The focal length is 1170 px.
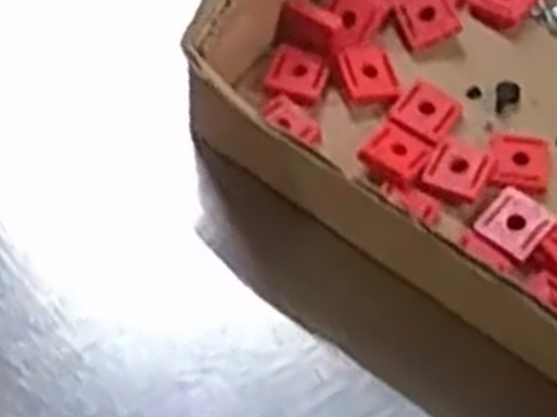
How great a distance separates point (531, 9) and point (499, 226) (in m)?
0.062

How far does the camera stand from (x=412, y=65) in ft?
0.901

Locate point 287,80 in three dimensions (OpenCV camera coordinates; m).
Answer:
(0.002, -0.029, 0.268)

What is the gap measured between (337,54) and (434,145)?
3.1cm

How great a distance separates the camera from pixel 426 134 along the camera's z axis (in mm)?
260

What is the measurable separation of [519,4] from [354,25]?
0.136 feet

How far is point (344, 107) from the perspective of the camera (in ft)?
0.882

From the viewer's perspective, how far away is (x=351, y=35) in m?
0.271

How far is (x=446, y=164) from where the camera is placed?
0.840 feet

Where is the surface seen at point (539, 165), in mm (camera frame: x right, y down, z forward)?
(58, -9, 259)

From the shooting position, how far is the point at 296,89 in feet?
0.878

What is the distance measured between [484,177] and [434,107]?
0.022 metres

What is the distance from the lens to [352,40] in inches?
10.65

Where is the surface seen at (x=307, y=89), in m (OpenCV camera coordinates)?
(0.007, -0.027, 0.268)

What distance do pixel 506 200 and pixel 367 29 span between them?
0.053 meters

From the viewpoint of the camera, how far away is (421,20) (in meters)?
0.274

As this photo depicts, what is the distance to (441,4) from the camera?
0.900 ft
